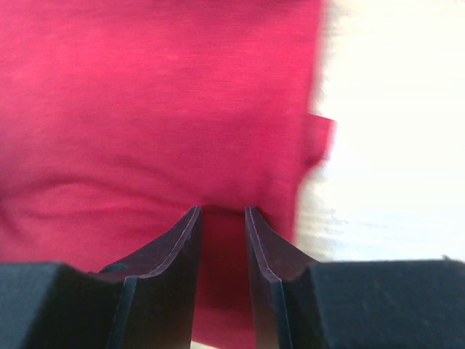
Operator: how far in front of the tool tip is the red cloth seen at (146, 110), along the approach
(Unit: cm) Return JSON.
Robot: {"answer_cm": 4.8}
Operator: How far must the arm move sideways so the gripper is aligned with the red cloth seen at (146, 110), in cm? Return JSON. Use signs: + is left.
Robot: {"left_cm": 4.2}
